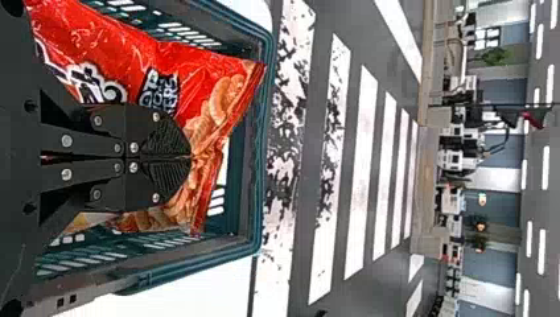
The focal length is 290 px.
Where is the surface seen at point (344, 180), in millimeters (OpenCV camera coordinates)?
(616, 224, 2766)

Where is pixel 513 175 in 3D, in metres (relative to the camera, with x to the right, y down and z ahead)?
(9.839, 0.756, 11.983)

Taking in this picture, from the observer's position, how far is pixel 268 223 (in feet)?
5.935

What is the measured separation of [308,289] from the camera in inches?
90.33

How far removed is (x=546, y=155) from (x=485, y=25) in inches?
297.46

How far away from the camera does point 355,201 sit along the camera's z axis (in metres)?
3.065

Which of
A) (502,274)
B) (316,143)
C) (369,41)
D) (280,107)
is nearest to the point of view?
(280,107)

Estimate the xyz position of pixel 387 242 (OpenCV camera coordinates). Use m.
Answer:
(1.606, 1.277, 4.269)

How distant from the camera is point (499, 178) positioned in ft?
40.079

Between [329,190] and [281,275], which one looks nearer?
[281,275]

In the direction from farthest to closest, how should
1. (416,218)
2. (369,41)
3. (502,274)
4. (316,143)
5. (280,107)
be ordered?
(502,274), (416,218), (369,41), (316,143), (280,107)

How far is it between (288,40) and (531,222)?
11628 millimetres

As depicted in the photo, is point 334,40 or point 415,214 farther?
point 415,214

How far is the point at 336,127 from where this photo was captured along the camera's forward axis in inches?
100.53

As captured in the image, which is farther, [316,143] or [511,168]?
[511,168]

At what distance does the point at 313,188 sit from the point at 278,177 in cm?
50.8

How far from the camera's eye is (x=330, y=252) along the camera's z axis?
2.605 metres

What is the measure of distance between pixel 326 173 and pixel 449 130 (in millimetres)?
6964

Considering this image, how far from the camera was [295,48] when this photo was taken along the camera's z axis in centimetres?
195.2

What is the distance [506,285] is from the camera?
11861mm

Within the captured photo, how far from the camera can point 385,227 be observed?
13.401 feet

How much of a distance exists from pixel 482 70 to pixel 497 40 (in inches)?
52.60

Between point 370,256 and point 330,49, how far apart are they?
2587 millimetres
